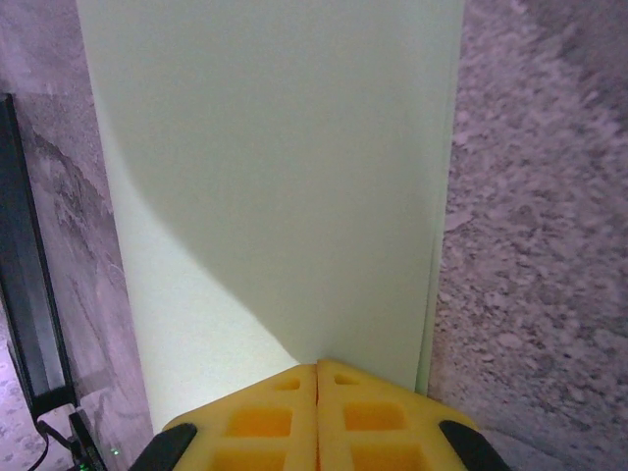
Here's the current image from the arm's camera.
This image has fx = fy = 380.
Compare the depth of the point at (239, 274) and the point at (95, 26); which is closer to the camera?
Answer:
the point at (239, 274)
How far is the point at (297, 280) from where the picture was taken? No need to be exact.
Answer:
9 cm
Which is closest to the camera between the point at (475, 416) and the point at (183, 248)?
Answer:
the point at (475, 416)
Going by depth from the camera, is the point at (334, 226) the nearer one relative to the point at (448, 159)?
Answer:
no
How distant is the point at (475, 416) from the point at (297, 280)? No need to be exact.
Answer:
5 cm
